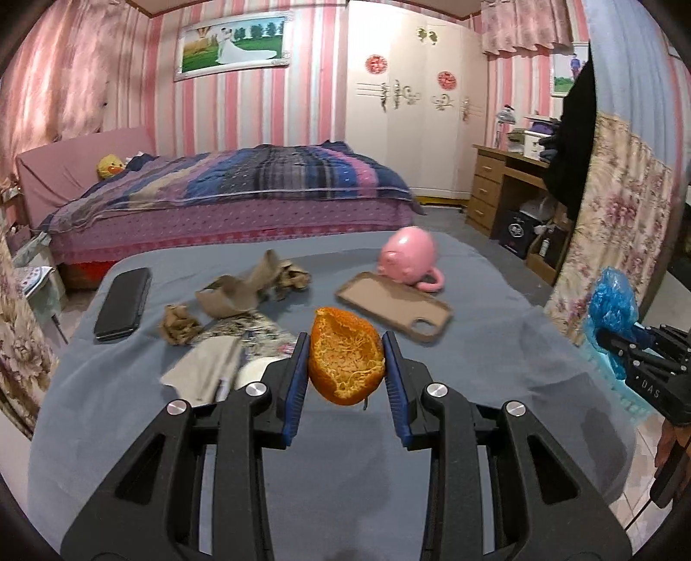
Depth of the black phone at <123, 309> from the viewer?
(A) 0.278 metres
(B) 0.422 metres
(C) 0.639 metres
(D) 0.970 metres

A

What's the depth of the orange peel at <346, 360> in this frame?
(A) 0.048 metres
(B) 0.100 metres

B

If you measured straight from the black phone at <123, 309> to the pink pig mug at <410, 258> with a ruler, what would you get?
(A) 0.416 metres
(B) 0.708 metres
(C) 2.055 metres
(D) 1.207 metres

A

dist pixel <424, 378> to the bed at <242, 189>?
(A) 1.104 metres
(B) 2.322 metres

A

